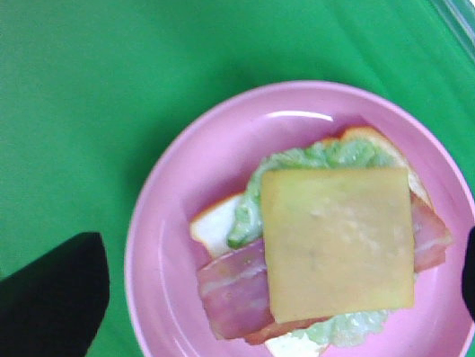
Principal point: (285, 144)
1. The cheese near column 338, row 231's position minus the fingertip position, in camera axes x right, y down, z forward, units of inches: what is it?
(1.1, 0.7, 4.9)
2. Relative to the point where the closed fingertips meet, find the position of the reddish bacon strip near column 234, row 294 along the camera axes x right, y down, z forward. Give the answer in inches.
(-1.1, 2.0, 4.8)
